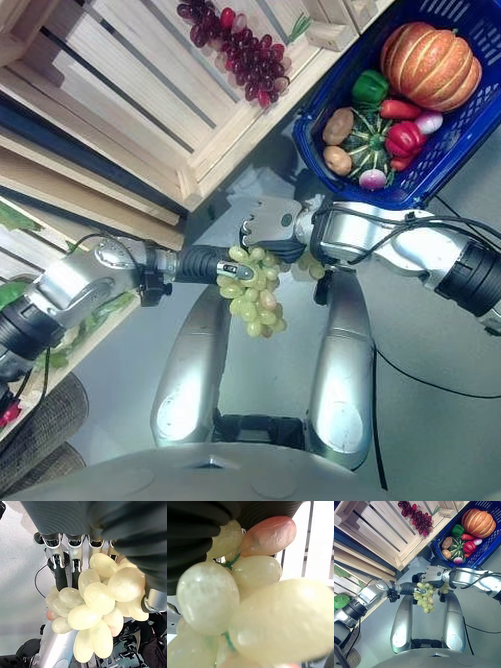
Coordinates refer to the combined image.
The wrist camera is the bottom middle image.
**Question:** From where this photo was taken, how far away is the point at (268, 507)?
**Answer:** 6.9 cm

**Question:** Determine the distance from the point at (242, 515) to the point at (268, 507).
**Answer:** 1.6 cm

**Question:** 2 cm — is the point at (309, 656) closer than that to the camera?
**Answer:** no

